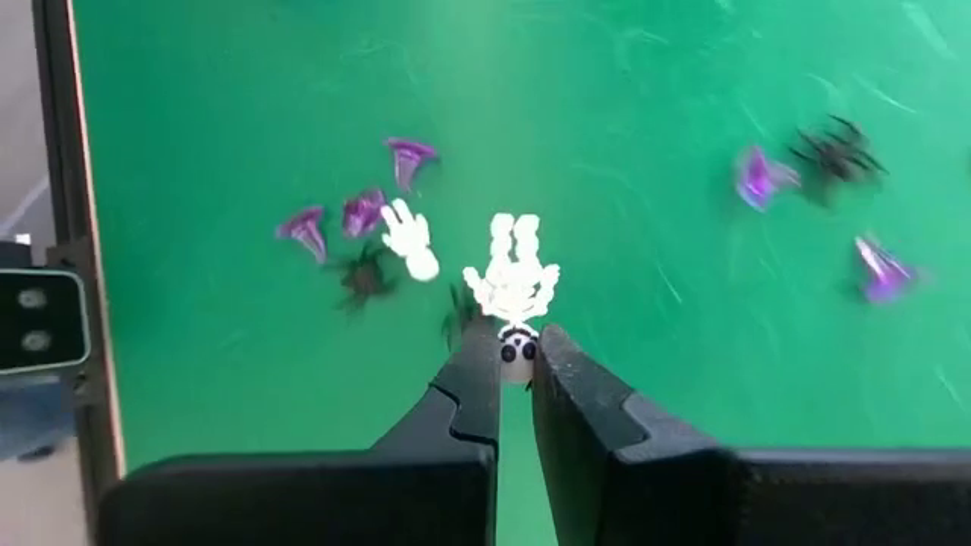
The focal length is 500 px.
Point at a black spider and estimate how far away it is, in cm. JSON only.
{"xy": [361, 279], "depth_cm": 21.5}
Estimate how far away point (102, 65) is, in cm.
24.4
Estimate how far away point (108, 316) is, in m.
0.233
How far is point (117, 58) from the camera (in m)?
0.243
